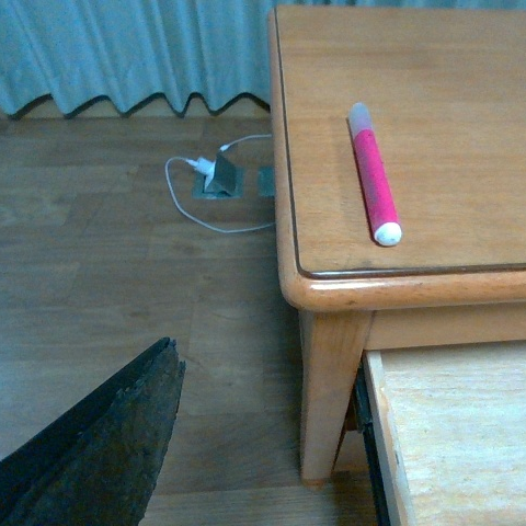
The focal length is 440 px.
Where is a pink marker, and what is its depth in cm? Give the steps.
Position in the image: (374, 174)
Opposite edges: (359, 178), (385, 172)
Size in the image = sqrt((385 - 359)**2 + (178 - 172)**2) = 27 px
Actual size ~ 1.7 cm
Depth = focal length * actual size / size in the image = 440 * 1.7 / 27 = 27.7 cm
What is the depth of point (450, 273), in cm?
23.8
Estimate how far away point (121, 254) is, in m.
0.923
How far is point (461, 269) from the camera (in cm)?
23.7
